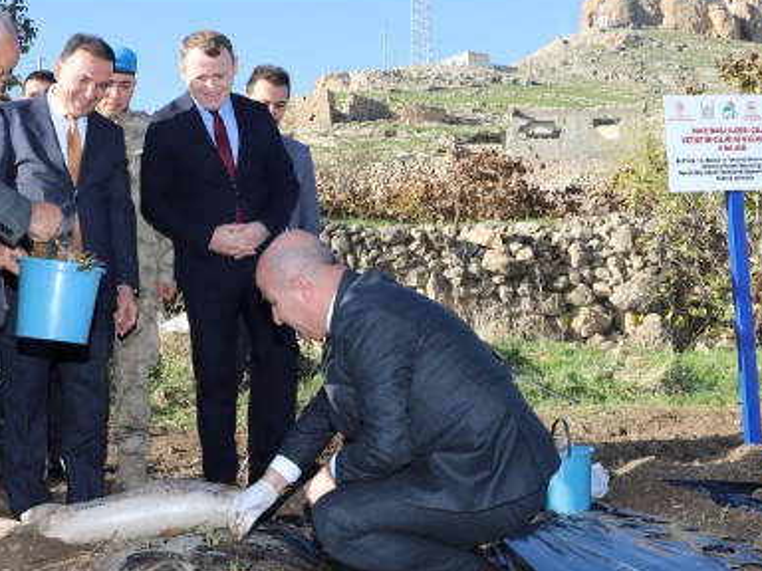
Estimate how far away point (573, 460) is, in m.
4.17
